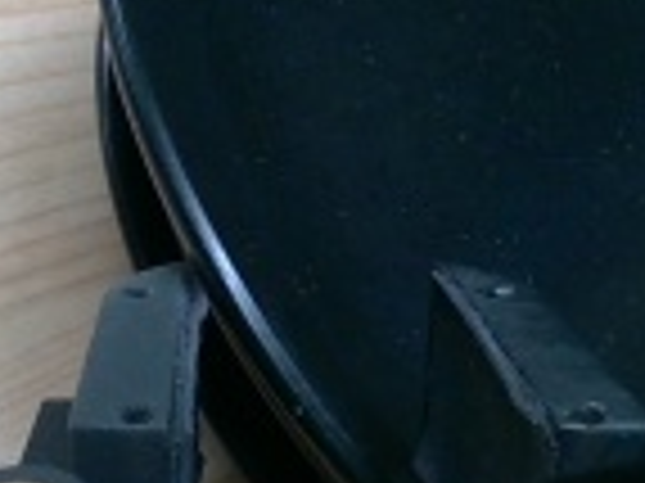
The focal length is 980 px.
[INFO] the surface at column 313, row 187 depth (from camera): 6.4 inches
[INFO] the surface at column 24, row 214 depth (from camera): 6.1 inches
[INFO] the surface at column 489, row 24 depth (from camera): 8.2 inches
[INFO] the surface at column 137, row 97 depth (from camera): 4.0 inches
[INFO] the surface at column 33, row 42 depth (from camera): 7.0 inches
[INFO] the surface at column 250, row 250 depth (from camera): 4.2 inches
